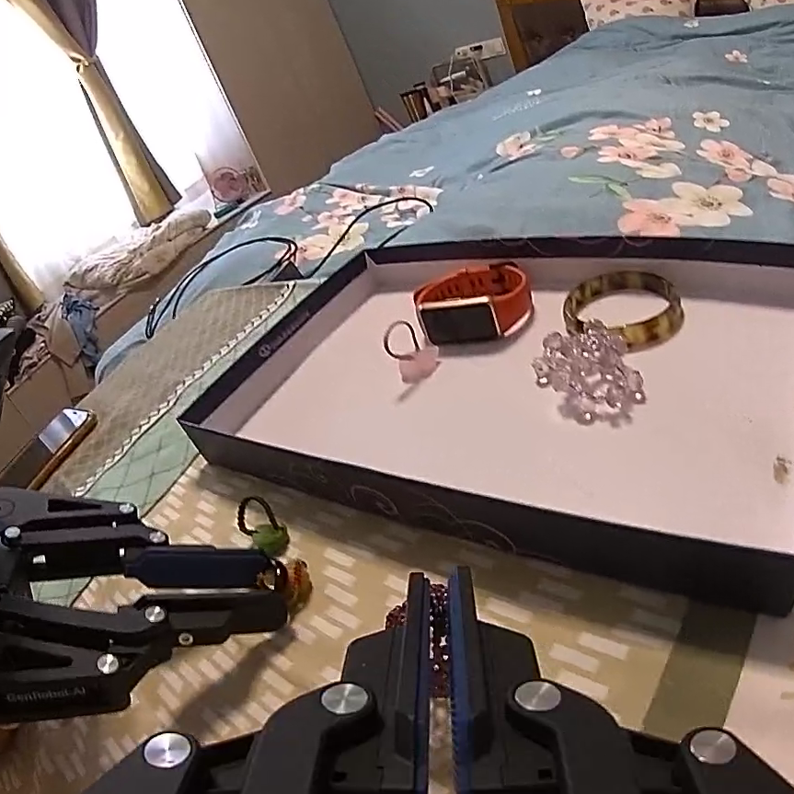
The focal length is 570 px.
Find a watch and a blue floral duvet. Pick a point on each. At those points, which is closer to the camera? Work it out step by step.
Watch: pixel (473, 304), depth ≈ 28.4 cm
Blue floral duvet: pixel (775, 122), depth ≈ 68.0 cm
Depths: 28.4 < 68.0
Closer: watch
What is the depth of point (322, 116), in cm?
242.0
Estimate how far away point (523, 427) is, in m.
0.241
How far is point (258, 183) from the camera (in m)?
2.338
